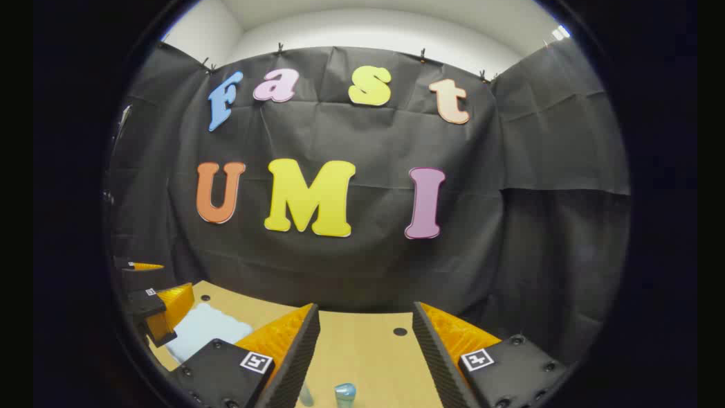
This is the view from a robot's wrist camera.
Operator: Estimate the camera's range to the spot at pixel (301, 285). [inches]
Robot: 32.4 inches
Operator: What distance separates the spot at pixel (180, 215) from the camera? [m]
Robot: 0.847 meters
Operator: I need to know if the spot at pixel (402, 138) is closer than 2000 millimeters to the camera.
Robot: Yep
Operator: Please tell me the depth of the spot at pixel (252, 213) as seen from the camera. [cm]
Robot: 85.0 centimeters
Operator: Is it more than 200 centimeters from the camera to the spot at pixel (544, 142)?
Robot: Nope
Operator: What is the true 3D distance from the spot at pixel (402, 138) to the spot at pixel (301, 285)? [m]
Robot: 0.824 meters
